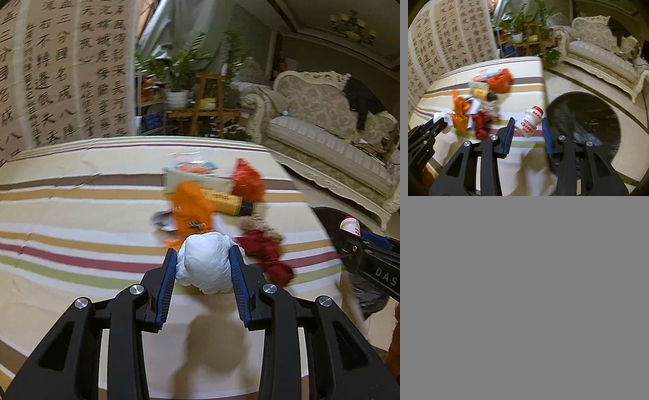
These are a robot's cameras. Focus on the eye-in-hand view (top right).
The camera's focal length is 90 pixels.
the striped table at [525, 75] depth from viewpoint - 28 cm.
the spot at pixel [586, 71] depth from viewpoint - 136 cm.
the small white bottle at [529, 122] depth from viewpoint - 10 cm.
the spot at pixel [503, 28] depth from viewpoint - 87 cm.
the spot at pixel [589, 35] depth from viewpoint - 124 cm.
